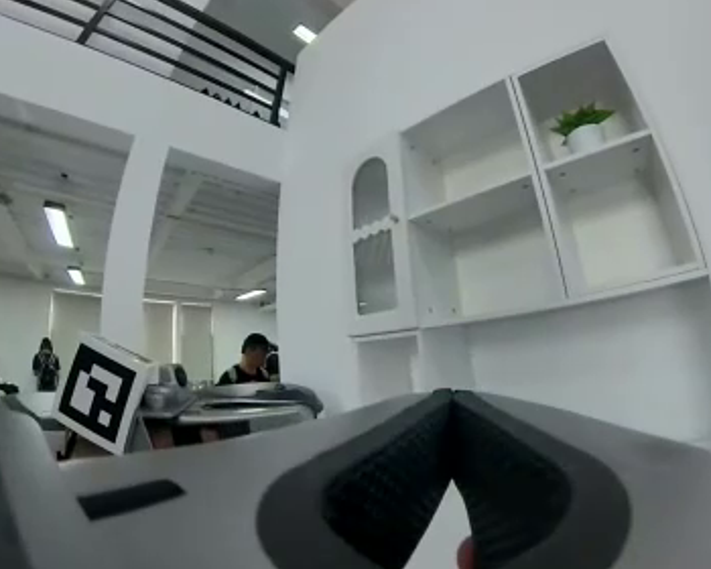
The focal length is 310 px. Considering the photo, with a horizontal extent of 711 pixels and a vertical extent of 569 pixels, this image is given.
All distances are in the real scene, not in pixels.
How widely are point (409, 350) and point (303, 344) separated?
739 millimetres

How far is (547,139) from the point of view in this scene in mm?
706

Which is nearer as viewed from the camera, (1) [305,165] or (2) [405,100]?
(2) [405,100]

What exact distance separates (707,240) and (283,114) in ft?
9.433

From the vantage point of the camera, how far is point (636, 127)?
45.0 cm

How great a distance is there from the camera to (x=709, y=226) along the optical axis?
414 mm

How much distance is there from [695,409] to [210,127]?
2.678 m

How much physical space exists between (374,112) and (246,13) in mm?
4237

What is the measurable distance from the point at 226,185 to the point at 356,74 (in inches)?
50.13

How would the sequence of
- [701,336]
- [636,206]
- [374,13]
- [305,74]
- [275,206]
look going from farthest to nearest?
1. [275,206]
2. [305,74]
3. [374,13]
4. [636,206]
5. [701,336]

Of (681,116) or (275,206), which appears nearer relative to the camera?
(681,116)

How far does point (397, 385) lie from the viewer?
43.70 inches

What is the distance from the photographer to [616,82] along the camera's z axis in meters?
0.476

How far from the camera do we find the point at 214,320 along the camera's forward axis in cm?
703.6

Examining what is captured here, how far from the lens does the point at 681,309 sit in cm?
48.3

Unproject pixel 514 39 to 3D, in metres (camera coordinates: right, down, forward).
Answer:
(0.550, -0.947, 0.843)

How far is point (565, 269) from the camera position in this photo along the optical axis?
1.764 feet

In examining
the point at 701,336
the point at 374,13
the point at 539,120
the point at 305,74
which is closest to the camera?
the point at 701,336

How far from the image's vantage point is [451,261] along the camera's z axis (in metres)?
1.000

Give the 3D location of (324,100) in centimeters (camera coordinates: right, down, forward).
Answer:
(-26.4, -118.5, 186.3)

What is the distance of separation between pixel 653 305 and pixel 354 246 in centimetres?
92.7

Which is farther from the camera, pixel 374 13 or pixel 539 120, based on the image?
pixel 374 13

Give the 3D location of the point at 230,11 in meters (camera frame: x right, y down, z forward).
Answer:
(-2.164, -3.856, 3.640)
